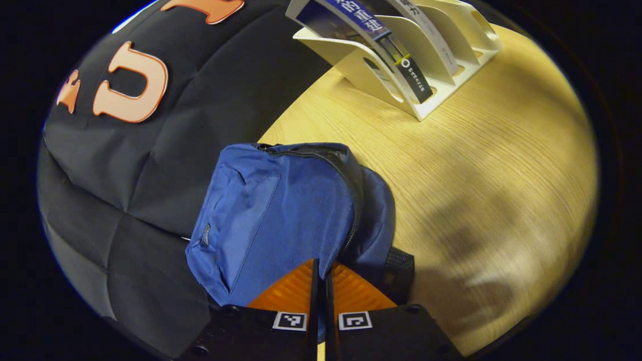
<question>Quick one: depth of the spot at pixel [350, 45]? (Unit: inches)</question>
<answer>5.3</answer>
<question>Verify: the spot at pixel [415, 151] has smaller depth from the camera than the spot at pixel [317, 52]. Reply YES or NO.</question>
<answer>YES</answer>
<question>Is the camera closer to the spot at pixel [313, 110] than to the spot at pixel [209, 165]? Reply YES or NO.</question>
<answer>YES</answer>
<question>Estimate the real-world distance between the spot at pixel [306, 133] and the spot at pixel [435, 162]. (Unit: inches)</question>
<answer>11.8</answer>
<question>Distance of the spot at pixel [306, 133] from the lens? (Unit: inches)</question>
<answer>16.4</answer>
<question>Estimate, in the real 3D scene, the distance from the spot at pixel [317, 52] to the spot at pixel [313, 110]. (Unit: inches)</question>
<answer>7.5</answer>
<question>Please estimate how far the spot at pixel [415, 151] lies from the spot at pixel [209, 165]. (Unit: inches)</question>
<answer>26.2</answer>
